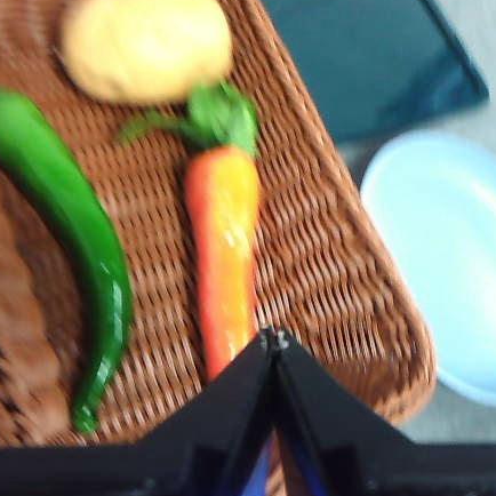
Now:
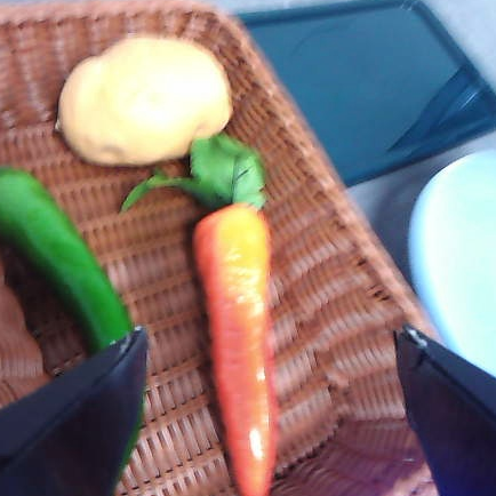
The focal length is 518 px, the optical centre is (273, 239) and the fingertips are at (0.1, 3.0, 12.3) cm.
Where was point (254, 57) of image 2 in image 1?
[258, 10]
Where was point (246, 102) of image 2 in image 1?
[247, 53]
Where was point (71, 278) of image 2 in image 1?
[67, 204]
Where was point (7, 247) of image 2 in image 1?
[3, 169]
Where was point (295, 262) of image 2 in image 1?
[281, 211]
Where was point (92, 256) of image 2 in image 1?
[88, 185]
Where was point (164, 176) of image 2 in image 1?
[161, 116]
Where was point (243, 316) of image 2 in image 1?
[230, 255]
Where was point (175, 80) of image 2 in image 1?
[181, 21]
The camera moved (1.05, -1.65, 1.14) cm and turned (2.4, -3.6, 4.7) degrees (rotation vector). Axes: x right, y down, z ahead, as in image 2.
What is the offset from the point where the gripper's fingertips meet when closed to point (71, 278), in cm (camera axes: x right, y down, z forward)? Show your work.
Match in image 1: (67, 204)
Lens distortion: small
Corrected for the turn = (67, 204) rotated by (-2.4, 3.6, -4.7) degrees = (103, 242)
Shift in y = 242 - 278 = -36 px
Pixels from centre = 242 - 239 = 3 px
Depth = (focal length * move down - pixels from centre * move ahead) / shift = (518 * (-1.65) - 3 * 1.14) / (-36) = (-854.7 - 3.42) / (-36) = -858.12 / (-36) = 23.8 cm
Right of the camera = (x - centre x) * depth / focal length = (71 - 273) * 23.8 / 518 = -9.3 cm
Down from the camera = (y - centre y) * depth / focal length = (278 - 239) * 23.8 / 518 = 1.8 cm
From the fingertips = (right, down, depth) - fingertips = (-9.3, 1.8, 23.8) - (0.1, 3.0, 12.3) = (-9.4, -1.2, 11.5) cm
Between the fingers? no
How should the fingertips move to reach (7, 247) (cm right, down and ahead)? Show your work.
Match in image 1: (3, 169)
Lens distortion: small
Corrected for the turn = (3, 169) rotated by (-2.4, 3.6, -4.7) degrees = (40, 213)
Shift in y = 213 - 247 = -34 px
Pixels from centre = 213 - 239 = -26 px
Depth = (focal length * move down - pixels from centre * move ahead) / shift = (518 * (-1.65) - (-26) * 1.14) / (-34) = (-854.7 - (-29.64)) / (-34) = -825.06 / (-34) = 24.3 cm
Right of the camera = (x - centre x) * depth / focal length = (7 - 273) * 24.3 / 518 = -12.5 cm
Down from the camera = (y - centre y) * depth / focal length = (247 - 239) * 24.3 / 518 = 0.4 cm
From the fingertips = (right, down, depth) - fingertips = (-12.5, 0.4, 24.3) - (0.1, 3.0, 12.3) = (-12.6, -2.6, 12.0) cm
Between the fingers? no
